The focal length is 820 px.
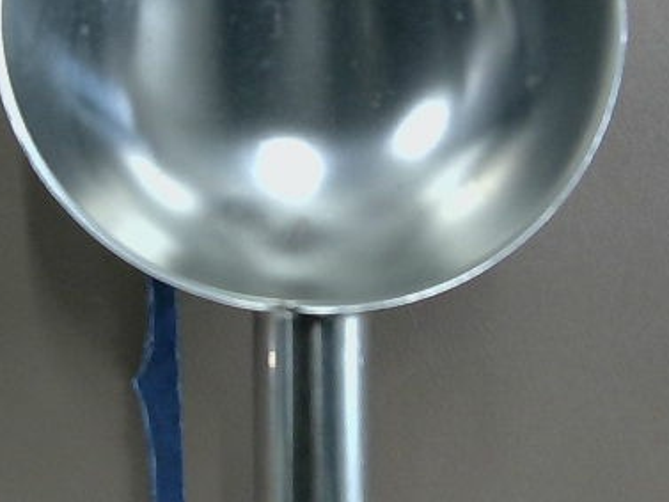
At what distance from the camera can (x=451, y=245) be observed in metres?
0.14

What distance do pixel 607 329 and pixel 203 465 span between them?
91 millimetres

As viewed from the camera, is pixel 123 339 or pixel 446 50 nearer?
pixel 446 50

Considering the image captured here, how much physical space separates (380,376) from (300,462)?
0.05 metres

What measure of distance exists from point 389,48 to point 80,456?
0.10 m

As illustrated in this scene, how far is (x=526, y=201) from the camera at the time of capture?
137mm

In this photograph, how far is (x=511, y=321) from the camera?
180 mm

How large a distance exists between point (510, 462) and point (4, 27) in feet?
0.44

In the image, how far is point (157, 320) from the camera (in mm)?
171

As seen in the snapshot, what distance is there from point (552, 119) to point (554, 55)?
0.040ft

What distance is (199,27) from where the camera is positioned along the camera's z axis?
0.473 feet

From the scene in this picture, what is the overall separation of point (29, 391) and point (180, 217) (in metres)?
0.07

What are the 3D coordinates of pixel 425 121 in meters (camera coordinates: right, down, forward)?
(0.016, -0.023, 0.148)

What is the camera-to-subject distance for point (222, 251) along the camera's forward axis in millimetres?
127

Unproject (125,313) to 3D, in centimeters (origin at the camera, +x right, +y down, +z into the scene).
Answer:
(-4.4, 1.3, 17.0)

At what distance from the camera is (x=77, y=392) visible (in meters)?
0.17

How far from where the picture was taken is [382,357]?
177 millimetres

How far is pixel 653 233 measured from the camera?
18.2 centimetres

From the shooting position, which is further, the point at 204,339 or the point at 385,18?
the point at 204,339

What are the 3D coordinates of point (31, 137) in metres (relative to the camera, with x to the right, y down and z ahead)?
(-0.045, -0.017, 0.117)

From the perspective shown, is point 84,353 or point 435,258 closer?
point 435,258
